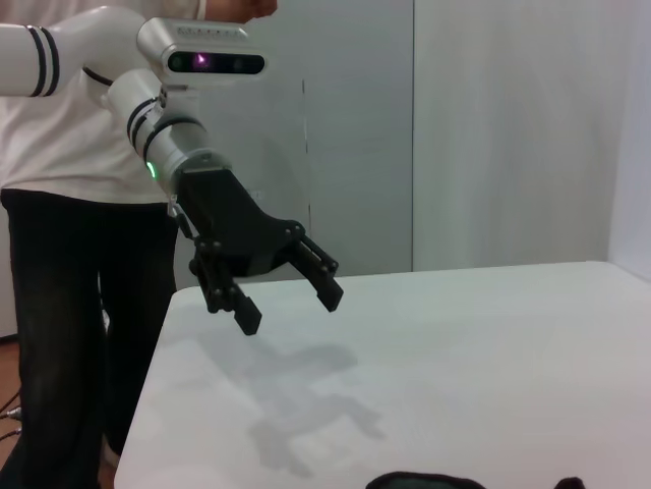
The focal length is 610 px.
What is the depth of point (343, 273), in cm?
202.3
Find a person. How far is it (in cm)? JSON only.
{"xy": [82, 256], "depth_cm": 123.0}
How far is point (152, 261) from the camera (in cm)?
135.1
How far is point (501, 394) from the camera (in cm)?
53.0
